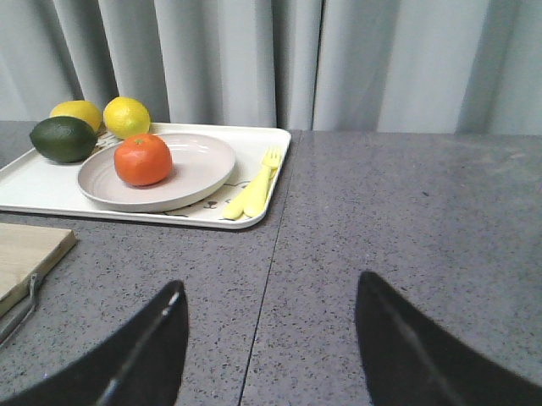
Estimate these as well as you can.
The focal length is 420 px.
- In the photo, does the orange at (144,162) appear to the left of the hand?
- Yes
- Tell me the along-axis distance from the gripper's tips to the orange at (144,162). Answer in cm.
- 38.6 centimeters
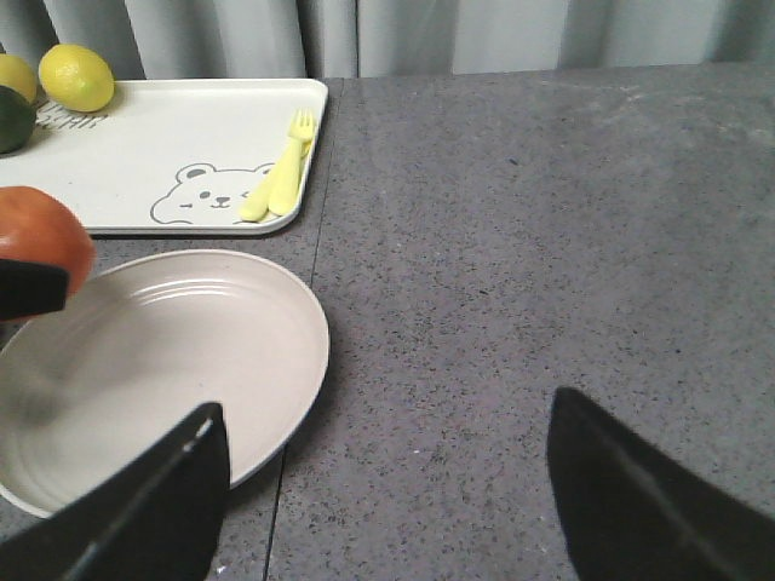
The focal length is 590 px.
- In the photo, does the plate at (173,332) appear to the left of the hand?
- Yes
- Tell me the along-axis distance from the gripper's tips to the plate at (173,332). Answer in cm.
- 26.0 centimeters
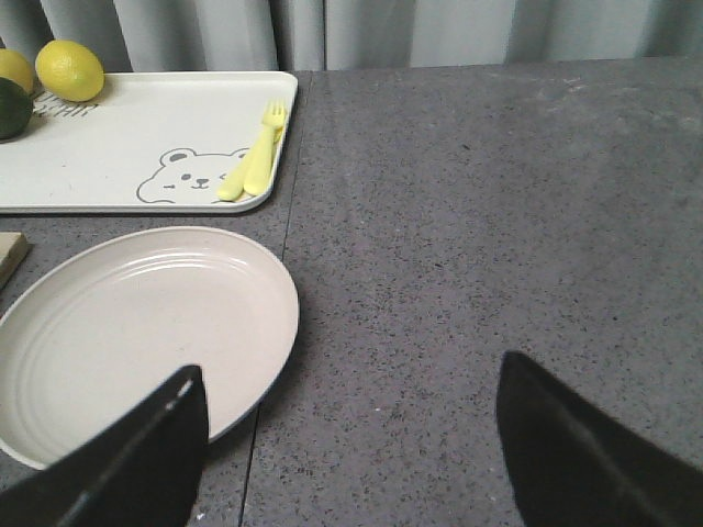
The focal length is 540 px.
- In the photo, does the plate at (155,301) appear to the left of the hand?
- Yes
- Tell me the along-axis distance from the gripper's tips to the plate at (155,301). Answer in cm.
- 26.0 centimeters
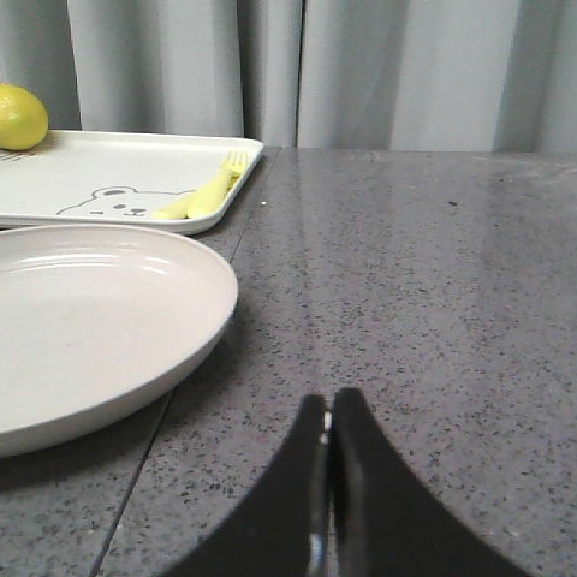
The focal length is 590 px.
- In the photo, does the plate at (76,321) appear to the left of the hand?
- Yes
- Tell me the along-axis distance from the gripper's tips to the plate at (76,321). Answer in cm.
- 18.2 centimeters
